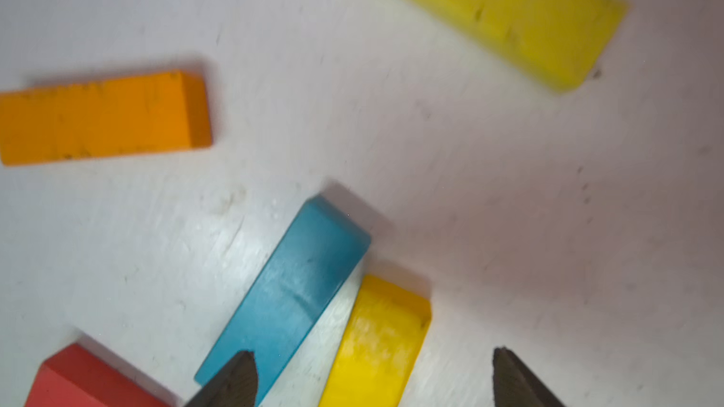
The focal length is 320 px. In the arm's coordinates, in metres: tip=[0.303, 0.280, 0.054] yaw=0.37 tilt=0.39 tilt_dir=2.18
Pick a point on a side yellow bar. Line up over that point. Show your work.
Side yellow bar: at (391, 316)
Going straight down, the gripper lands at: (391, 320)
Gap right in the picture ≈ -0.001 m
Gap up in the picture ≈ 0.001 m
Picture right, in the arm's axes = (cos(yaw), sin(yaw)) = (cos(0.37), sin(0.37)) = (0.932, 0.362)
Picture up, in the arm's axes = (-sin(yaw), cos(yaw)) = (-0.362, 0.932)
Move = gap right × picture right + gap up × picture up = -0.001 × (0.932, 0.362) + 0.001 × (-0.362, 0.932) = (-0.001, 0.001) m
Target = tip + move = (0.303, 0.280) + (-0.001, 0.001) = (0.302, 0.281) m
Length of the move = √((-0.001)² + 0.001²) = 0.001 m
Lined up before the move (within 0.02 m)? 0.001 < 0.02, so yes
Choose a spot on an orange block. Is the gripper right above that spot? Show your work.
Orange block: at (146, 113)
Going straight down, the gripper lands at: (391, 320)
Gap right in the picture ≈ -0.094 m
Gap up in the picture ≈ 0.073 m
Picture right, in the arm's axes = (cos(yaw), sin(yaw)) = (cos(0.37), sin(0.37)) = (0.932, 0.362)
Picture up, in the arm's axes = (-sin(yaw), cos(yaw)) = (-0.362, 0.932)
Move = gap right × picture right + gap up × picture up = -0.094 × (0.932, 0.362) + 0.073 × (-0.362, 0.932) = (-0.114, 0.034) m
Target = tip + move = (0.303, 0.280) + (-0.114, 0.034) = (0.189, 0.314) m
Length of the move = √((-0.114)² + 0.034²) = 0.119 m
Lined up (within 0.02 m)? 0.119 ≥ 0.02, so no
